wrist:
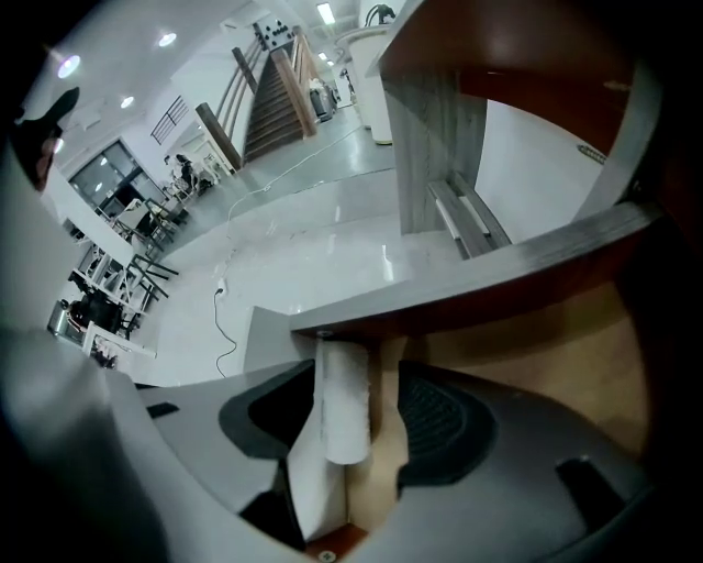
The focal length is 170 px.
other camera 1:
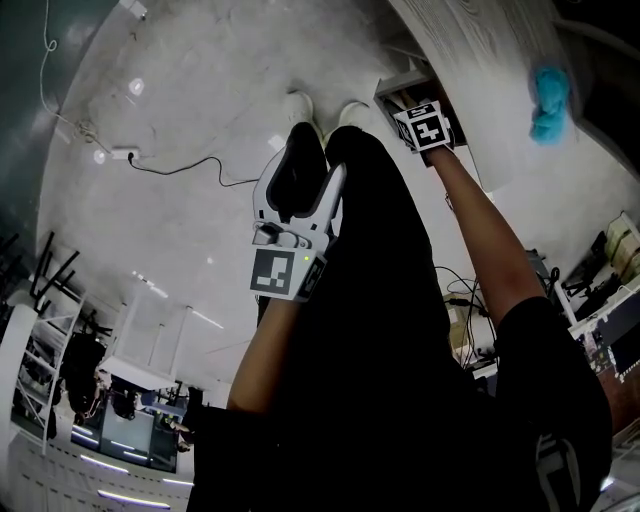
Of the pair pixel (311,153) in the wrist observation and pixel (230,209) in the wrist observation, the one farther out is pixel (311,153) in the wrist observation.
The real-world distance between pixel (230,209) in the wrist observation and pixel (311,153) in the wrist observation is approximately 0.9 meters.
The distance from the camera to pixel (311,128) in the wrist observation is 1.8 meters.
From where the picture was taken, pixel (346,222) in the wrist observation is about 1.1 meters away.
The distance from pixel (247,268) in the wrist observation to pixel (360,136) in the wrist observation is 1.5 meters.
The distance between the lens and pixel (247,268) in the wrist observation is 1.1 meters.
